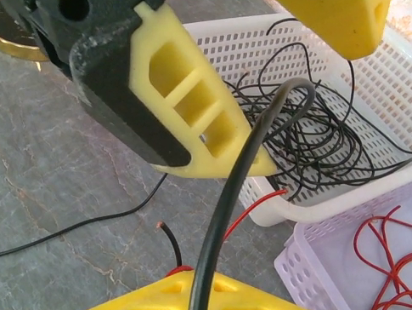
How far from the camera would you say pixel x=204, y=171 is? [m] roughly 0.093 metres
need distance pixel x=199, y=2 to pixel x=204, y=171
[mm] roughly 611 millimetres
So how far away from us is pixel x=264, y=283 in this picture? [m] roughly 0.330 metres
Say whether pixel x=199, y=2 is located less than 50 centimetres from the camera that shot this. no
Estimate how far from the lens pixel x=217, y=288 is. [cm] roughly 8.1 centimetres
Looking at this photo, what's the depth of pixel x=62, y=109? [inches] roughly 16.0 inches
